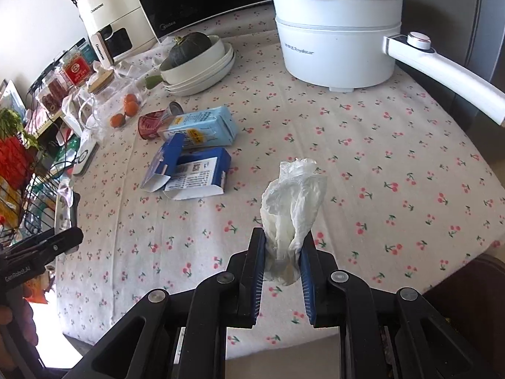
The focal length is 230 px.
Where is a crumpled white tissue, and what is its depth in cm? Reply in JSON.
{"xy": [294, 197], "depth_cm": 10.7}
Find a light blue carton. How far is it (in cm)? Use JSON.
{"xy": [203, 128], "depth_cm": 28.7}
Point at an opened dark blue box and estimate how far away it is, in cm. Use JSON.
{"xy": [186, 170], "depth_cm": 27.9}
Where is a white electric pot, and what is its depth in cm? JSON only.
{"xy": [336, 39], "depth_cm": 27.4}
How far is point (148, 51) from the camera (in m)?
0.46
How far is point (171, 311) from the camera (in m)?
0.06
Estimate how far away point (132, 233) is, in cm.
27.0
